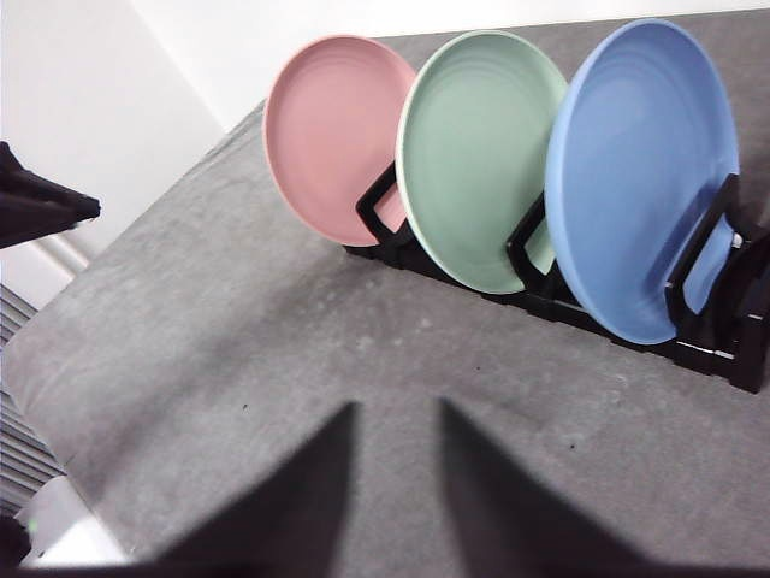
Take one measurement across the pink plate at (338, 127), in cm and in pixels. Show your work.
True span ≈ 18.5 cm
Edge pixels: (308, 225), (352, 36)
Apparent span = √((352 − 308)² + (225 − 36)²) = 194 px
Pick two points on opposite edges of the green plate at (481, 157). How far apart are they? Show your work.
True span ≈ 18.5 cm
Edge pixels: (447, 273), (498, 32)
Apparent span = √((498 − 447)² + (273 − 32)²) = 246 px
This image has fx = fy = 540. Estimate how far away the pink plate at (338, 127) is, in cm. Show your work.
Depth = focal length × true span ÷ apparent span = 540 × 18.5 ÷ 194 = 51.5 cm
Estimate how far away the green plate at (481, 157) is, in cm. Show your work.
Depth = focal length × true span ÷ apparent span = 540 × 18.5 ÷ 246 = 40.6 cm
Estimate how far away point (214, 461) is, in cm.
48.7
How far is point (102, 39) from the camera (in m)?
1.35
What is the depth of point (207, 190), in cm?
84.4
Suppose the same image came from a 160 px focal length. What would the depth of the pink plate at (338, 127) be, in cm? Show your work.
Depth = focal length × true span ÷ apparent span = 160 × 18.5 ÷ 194 = 15.3 cm
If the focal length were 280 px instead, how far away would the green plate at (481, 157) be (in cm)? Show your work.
Depth = focal length × true span ÷ apparent span = 280 × 18.5 ÷ 246 = 21.1 cm
